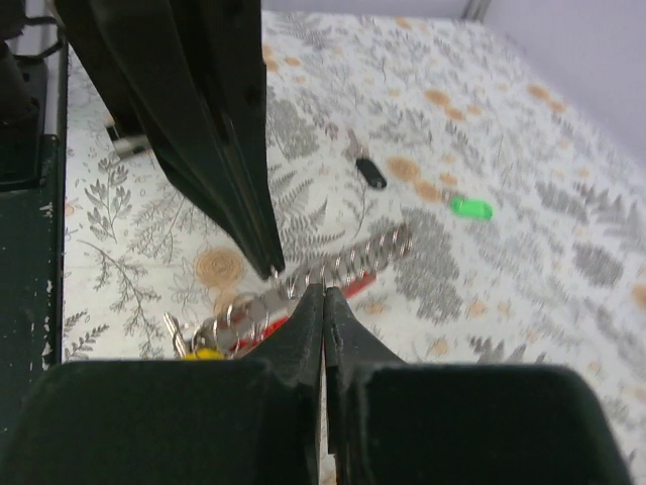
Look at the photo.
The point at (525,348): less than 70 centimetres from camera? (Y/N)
Y.

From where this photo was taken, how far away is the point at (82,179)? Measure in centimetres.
35.0

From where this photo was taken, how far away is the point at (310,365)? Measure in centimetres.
7.7

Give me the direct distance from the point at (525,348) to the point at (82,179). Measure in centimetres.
41.4

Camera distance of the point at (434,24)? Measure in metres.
0.717

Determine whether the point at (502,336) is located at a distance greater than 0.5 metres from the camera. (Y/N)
N.

